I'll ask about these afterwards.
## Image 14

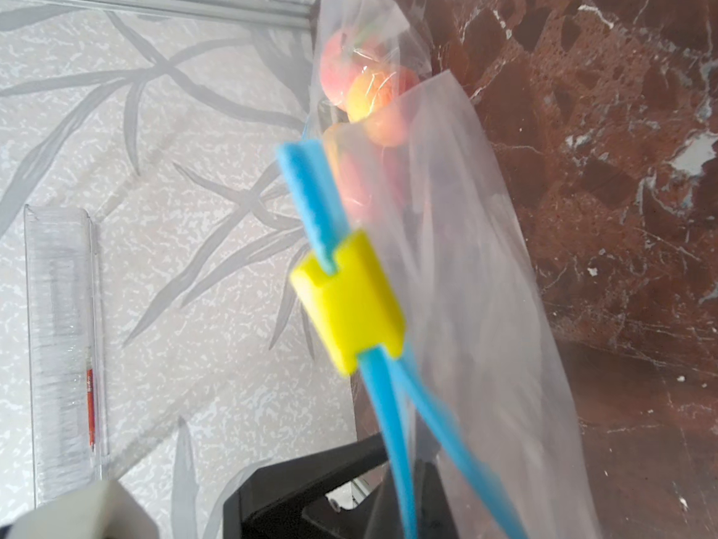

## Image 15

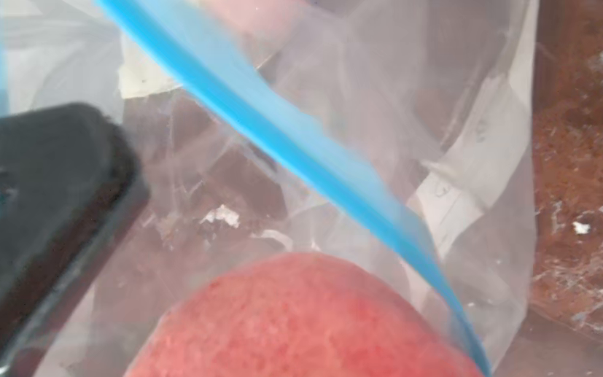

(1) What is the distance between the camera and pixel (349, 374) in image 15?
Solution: 7.7 centimetres
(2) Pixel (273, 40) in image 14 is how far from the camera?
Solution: 70.5 centimetres
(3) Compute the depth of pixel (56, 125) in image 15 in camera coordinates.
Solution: 8.0 centimetres
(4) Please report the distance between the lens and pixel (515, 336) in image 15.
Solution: 24.0 centimetres
